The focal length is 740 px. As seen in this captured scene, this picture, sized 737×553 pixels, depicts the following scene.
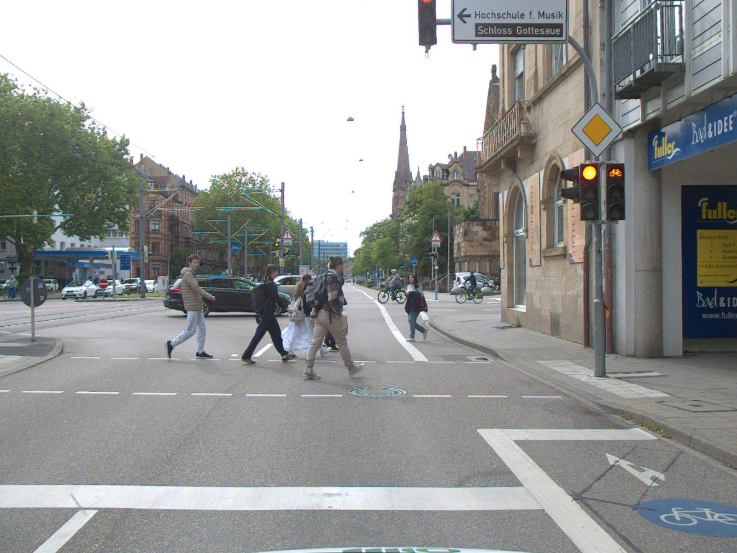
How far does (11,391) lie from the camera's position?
358 inches

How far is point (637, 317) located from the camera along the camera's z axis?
1347 cm

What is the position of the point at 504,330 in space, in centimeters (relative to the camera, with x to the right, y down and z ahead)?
(360, 137, 1971)

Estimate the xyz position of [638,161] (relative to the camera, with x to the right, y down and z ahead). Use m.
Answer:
(4.85, -1.97, 13.37)

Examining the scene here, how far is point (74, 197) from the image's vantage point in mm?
71240

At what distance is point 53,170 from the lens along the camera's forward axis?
234 feet

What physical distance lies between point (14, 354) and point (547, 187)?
12.1 m

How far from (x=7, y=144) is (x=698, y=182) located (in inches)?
2570

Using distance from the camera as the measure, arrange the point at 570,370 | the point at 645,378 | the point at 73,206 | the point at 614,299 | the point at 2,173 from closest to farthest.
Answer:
the point at 645,378 < the point at 570,370 < the point at 614,299 < the point at 2,173 < the point at 73,206

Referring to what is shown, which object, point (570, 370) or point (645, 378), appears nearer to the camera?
point (645, 378)

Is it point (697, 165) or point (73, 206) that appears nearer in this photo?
point (697, 165)

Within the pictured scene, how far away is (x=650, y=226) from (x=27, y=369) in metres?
10.6

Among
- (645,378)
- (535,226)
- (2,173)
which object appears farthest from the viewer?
(2,173)

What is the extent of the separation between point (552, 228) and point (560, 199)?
0.69 meters

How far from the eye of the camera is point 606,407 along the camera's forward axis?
8719mm

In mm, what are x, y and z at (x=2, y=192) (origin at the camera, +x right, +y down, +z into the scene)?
(-33100, -7213, 67023)

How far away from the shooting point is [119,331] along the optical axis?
2008 cm

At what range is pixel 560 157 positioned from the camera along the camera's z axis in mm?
16735

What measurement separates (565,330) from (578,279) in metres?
1.43

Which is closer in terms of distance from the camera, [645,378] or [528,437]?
[528,437]

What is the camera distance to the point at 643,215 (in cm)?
1339

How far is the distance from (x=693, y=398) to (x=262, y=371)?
20.3 feet

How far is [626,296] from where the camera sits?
1357cm
